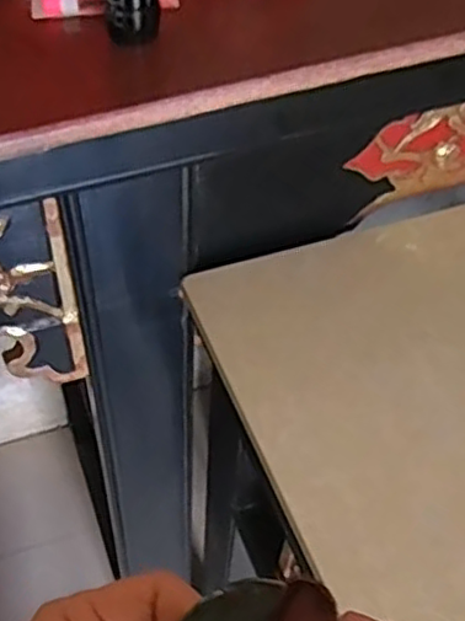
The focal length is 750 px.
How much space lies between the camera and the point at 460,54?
483 mm

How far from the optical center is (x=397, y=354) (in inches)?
20.39

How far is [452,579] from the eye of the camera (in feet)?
1.358

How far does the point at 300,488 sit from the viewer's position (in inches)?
17.62

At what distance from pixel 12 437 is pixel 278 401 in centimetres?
111.1

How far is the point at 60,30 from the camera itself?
19.06 inches

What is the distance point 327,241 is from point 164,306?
0.446ft

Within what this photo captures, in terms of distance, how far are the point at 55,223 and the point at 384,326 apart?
0.235 m

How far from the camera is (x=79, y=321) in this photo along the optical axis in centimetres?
57.7

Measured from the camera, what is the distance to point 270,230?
1.952 feet

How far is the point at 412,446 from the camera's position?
473 millimetres

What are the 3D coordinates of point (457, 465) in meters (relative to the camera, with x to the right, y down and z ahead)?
(0.137, 0.097, 0.465)

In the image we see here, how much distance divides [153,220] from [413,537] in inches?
10.56

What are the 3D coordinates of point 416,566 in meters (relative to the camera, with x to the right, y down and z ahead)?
(0.104, 0.146, 0.418)

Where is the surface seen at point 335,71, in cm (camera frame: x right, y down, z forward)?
(5.6, -13.1, 46.1)

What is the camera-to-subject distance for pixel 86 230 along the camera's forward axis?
1.684 ft

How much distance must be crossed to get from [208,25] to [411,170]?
7.56 inches
